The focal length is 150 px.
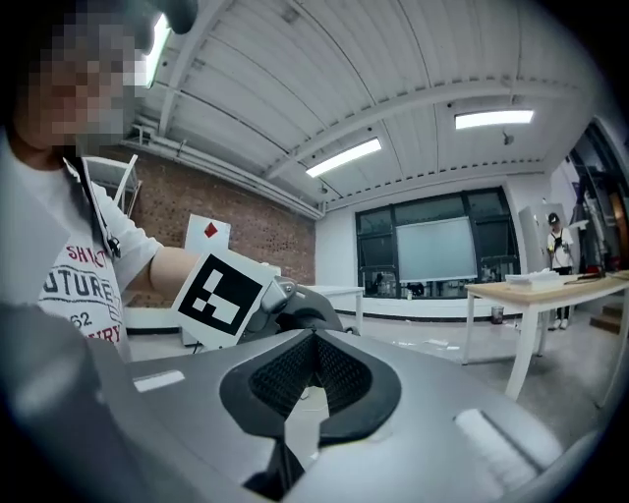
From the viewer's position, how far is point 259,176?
9.411ft

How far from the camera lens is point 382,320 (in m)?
2.875

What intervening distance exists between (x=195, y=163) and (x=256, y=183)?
3.829 ft

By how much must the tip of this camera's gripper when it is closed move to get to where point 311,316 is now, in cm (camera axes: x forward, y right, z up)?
(6.6, 0.3, -2.3)

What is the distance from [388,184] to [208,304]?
3.817 metres

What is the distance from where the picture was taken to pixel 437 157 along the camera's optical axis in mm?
1981

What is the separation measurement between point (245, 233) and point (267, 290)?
2979 mm

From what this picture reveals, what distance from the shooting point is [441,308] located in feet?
7.676

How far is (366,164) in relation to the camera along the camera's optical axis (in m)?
2.532

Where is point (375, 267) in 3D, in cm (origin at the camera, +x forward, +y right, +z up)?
(345.6, 150.0, -32.3)

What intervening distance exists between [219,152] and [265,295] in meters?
3.247

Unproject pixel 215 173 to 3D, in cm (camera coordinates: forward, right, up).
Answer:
(218.2, -176.8, 145.7)

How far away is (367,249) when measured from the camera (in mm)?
3627

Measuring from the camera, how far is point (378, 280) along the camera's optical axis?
3.381 m

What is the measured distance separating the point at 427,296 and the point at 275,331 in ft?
11.776

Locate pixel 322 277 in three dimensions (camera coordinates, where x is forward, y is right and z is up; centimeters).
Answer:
(408.8, 23.6, -64.3)

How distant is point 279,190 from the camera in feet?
9.786

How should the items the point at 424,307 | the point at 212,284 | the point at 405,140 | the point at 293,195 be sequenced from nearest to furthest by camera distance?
1. the point at 212,284
2. the point at 405,140
3. the point at 424,307
4. the point at 293,195

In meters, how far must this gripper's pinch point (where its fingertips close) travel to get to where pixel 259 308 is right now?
0.055

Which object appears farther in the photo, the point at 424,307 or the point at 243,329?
the point at 424,307

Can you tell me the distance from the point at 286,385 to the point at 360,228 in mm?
3996

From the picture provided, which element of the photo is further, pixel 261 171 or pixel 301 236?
pixel 301 236

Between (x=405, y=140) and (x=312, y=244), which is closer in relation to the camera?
(x=405, y=140)

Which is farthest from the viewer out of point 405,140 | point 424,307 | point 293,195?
point 293,195

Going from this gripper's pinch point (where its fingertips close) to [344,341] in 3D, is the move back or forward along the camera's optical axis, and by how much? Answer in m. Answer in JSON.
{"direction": "back", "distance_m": 0.022}

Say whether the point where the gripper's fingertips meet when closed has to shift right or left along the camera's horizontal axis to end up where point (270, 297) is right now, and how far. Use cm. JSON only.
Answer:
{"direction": "left", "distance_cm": 3.4}

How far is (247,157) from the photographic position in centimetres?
235.9
